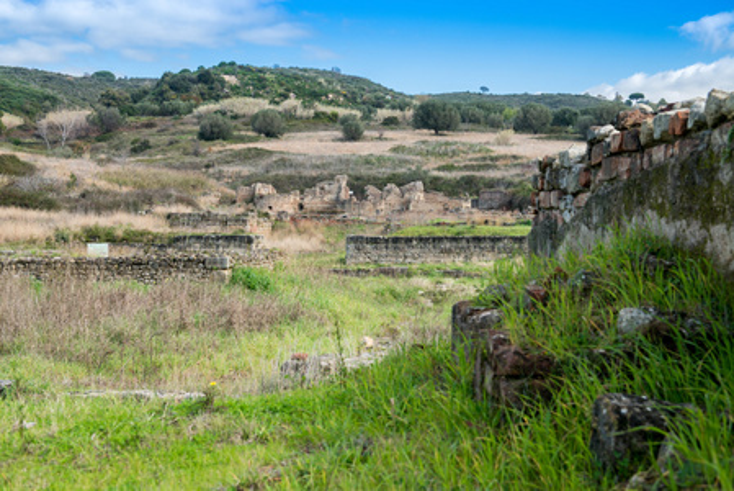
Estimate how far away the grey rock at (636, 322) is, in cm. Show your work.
Edges: (616, 320), (656, 320)
Real span ≈ 21.1 cm
Apparent span = 656 − 616 = 40 px
Focal length ≈ 580 px
Distance from the camera = focal length × real span / apparent span = 580 × 21.1 / 40 = 305.9 cm
